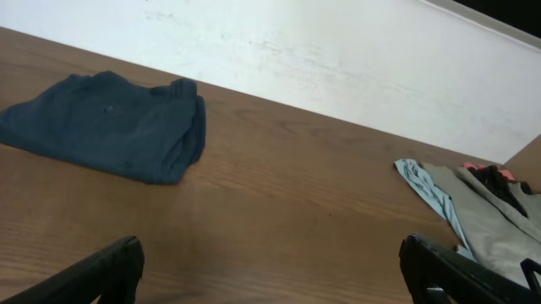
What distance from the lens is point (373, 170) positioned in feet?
2.302

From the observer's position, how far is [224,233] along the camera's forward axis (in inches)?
17.18

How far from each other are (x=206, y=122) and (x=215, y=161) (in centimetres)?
12.1

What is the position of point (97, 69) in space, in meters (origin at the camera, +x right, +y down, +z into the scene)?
(-0.407, -0.193, 0.633)

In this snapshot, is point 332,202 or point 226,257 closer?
point 226,257

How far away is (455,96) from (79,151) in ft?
3.063

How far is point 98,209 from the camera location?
0.397 meters

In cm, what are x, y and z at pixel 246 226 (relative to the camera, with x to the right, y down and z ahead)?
(-4.4, 12.4, 45.9)

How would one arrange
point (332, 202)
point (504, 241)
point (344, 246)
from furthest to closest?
point (504, 241) > point (332, 202) > point (344, 246)

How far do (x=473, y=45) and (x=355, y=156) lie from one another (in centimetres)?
41.8

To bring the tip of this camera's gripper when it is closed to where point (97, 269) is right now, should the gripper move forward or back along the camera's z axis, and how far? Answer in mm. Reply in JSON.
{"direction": "back", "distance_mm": 23}

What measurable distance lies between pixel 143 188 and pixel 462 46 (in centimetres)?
81.9

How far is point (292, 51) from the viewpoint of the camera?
27.35 inches

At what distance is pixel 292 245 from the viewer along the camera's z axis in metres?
0.462

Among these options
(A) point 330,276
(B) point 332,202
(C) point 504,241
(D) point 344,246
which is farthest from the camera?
(C) point 504,241

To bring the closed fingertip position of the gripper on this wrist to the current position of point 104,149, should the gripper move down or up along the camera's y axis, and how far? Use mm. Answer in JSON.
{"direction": "up", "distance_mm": 40}

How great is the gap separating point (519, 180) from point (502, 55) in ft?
1.578

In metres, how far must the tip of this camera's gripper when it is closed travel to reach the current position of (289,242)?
0.388

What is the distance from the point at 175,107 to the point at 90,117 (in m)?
0.145

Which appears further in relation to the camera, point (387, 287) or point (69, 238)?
point (387, 287)

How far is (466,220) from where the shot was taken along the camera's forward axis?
63.2 centimetres

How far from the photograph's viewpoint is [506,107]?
0.830 m

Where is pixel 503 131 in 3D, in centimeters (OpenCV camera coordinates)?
(75.5, -7.0, 88.8)

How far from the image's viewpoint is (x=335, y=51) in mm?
697

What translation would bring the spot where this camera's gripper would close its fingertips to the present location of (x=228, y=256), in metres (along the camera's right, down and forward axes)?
(-0.065, 0.122, 0.316)

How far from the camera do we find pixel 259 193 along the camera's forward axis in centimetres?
52.2
